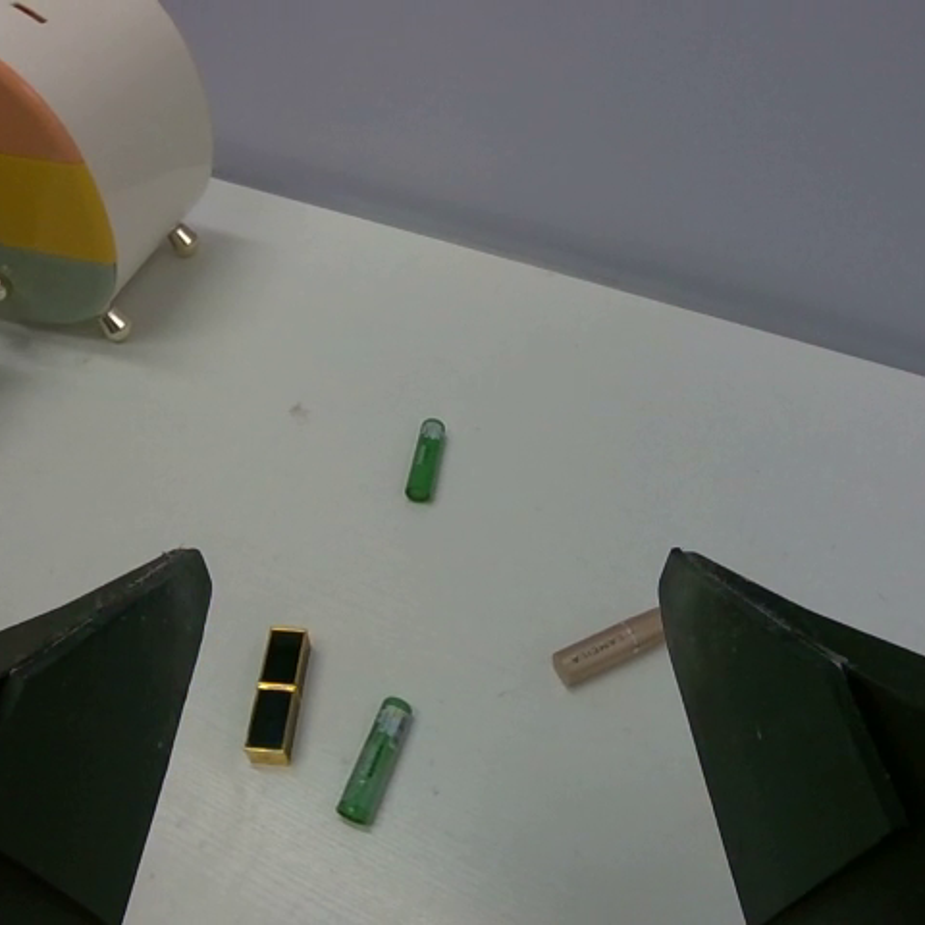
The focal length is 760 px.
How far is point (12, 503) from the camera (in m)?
0.534
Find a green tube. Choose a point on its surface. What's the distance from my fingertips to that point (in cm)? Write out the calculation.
Where the fingertips would meet: at (429, 566), depth ≈ 14.9 cm
Green tube: at (378, 760), depth ≈ 41.1 cm
Ahead = object depth - fingertip depth = 41.1 - 14.9 = 26.2 cm
Right of the fingertips ≈ -2.7 cm
Down from the fingertips ≈ 14.2 cm
Straight-line distance = sqrt(ahead^2 + right^2 + down^2) = sqrt(26.2^2 + (-2.7)^2 + 14.2^2) = 29.9 cm
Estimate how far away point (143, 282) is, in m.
0.692
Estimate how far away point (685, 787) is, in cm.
41.8
